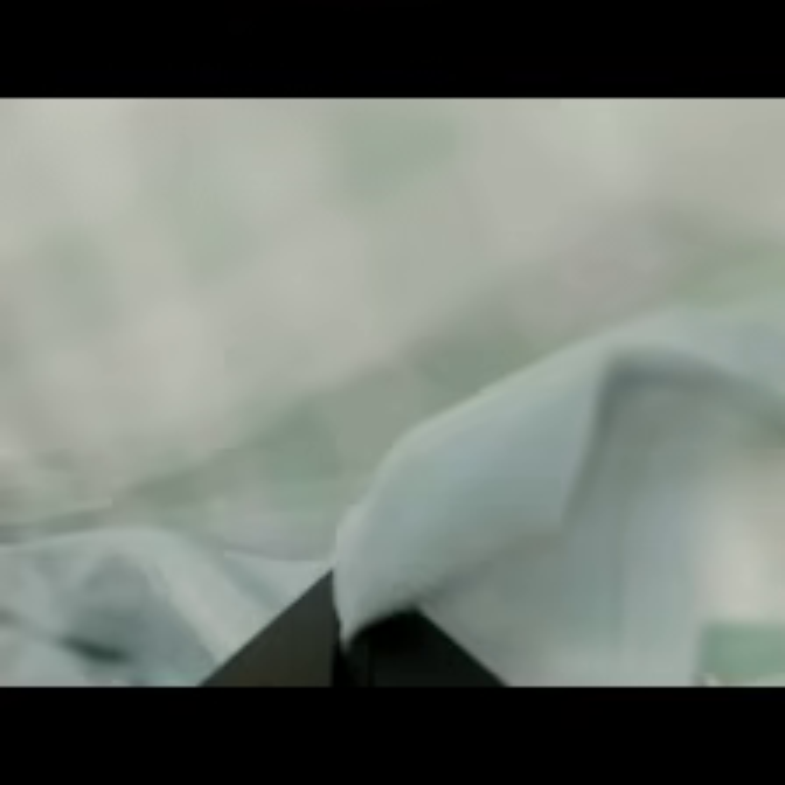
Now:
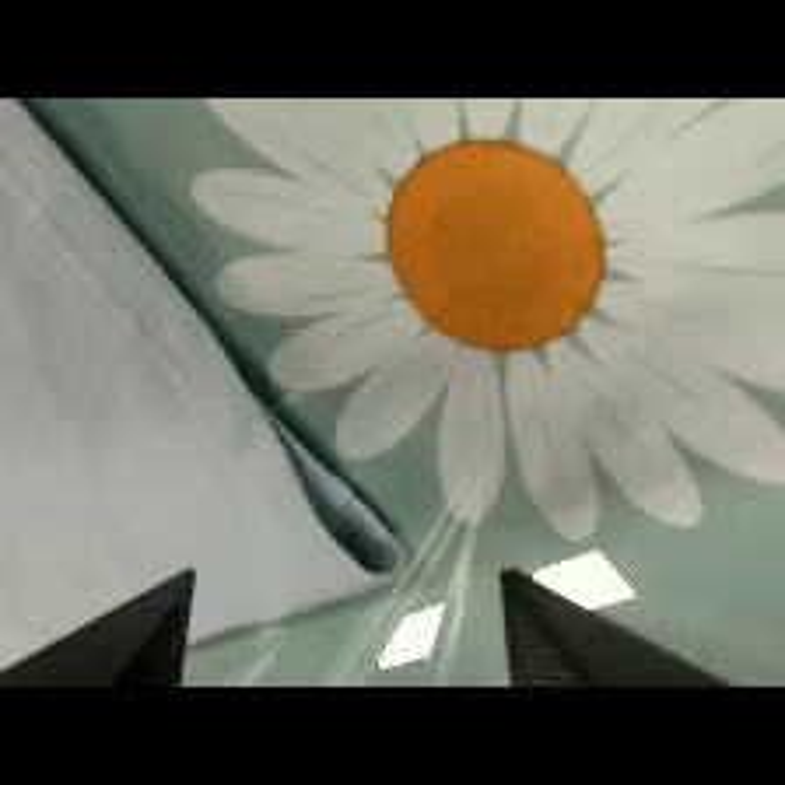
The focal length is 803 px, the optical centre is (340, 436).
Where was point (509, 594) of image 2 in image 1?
on the gripper
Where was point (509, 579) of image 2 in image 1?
on the gripper
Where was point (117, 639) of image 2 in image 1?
on the gripper
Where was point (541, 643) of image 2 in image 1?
on the gripper
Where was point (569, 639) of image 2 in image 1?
on the gripper
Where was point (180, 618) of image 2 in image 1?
on the gripper
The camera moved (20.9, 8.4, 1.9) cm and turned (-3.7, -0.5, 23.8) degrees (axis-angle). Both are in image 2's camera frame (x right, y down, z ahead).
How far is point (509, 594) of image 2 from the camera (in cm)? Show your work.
In image 1: it moves with the camera, so can't triangulate
Estimated depth ≈ 18.8 cm
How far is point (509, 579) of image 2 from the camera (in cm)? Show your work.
In image 1: it moves with the camera, so can't triangulate
Estimated depth ≈ 19.0 cm
